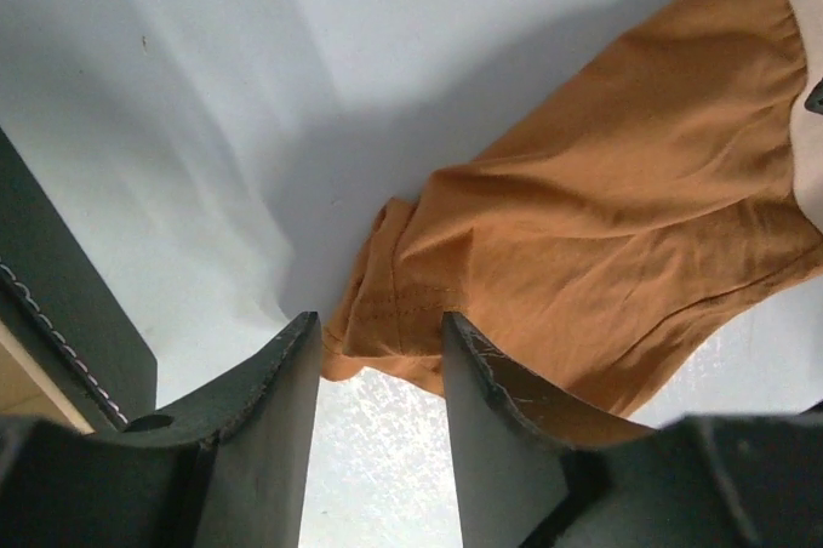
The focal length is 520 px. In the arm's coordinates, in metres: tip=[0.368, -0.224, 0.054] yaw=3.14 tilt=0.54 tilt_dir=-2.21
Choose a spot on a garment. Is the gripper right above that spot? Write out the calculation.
Garment: at (670, 195)
Going straight down, the gripper lands at: (370, 311)
Error right in the picture ≈ 0.127 m
Error up in the picture ≈ 0.016 m
Picture right, in the arm's axes = (cos(yaw), sin(yaw)) = (cos(3.14), sin(3.14)) = (-1.000, 0.002)
Picture up, in the arm's axes = (-sin(yaw), cos(yaw)) = (-0.002, -1.000)
Move = error right × picture right + error up × picture up = 0.127 × (-1.000, 0.002) + 0.016 × (-0.002, -1.000) = (-0.127, -0.016) m
New position = tip + move = (0.368, -0.224) + (-0.127, -0.016) = (0.241, -0.240) m
Distance to move = √((-0.127)² + (-0.016)²) = 0.128 m
Lined up (within 0.02 m)? 0.128 ≥ 0.02, so no
